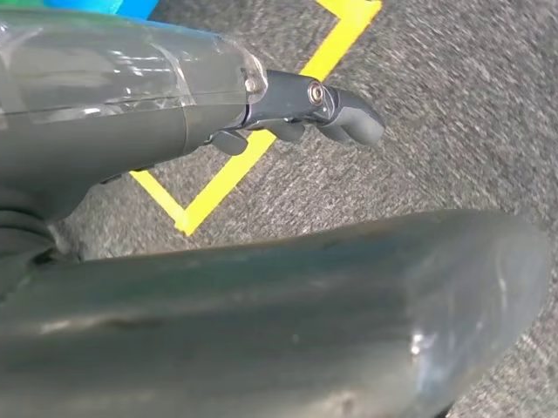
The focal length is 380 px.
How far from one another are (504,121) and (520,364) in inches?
11.25

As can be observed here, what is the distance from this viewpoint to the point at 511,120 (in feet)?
1.40

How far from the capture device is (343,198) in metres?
0.50

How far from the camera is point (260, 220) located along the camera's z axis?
540 millimetres

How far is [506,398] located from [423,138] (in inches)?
12.80

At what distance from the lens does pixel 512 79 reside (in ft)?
1.41

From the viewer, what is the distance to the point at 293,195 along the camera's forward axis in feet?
1.72

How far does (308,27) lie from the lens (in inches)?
20.43

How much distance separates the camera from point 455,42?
451 millimetres

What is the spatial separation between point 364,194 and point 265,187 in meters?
0.14

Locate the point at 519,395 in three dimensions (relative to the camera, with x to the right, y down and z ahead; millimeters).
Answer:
(279, 218, 417)

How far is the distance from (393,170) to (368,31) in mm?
186

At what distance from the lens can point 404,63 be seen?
47.2 cm

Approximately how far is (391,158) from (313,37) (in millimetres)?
201

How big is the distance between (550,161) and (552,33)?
14.8 cm

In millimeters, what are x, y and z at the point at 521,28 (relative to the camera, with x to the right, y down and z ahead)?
(286, -213, 425)

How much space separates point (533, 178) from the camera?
0.42 meters

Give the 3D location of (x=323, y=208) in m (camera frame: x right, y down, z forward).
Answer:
(0.061, -0.001, 0.506)
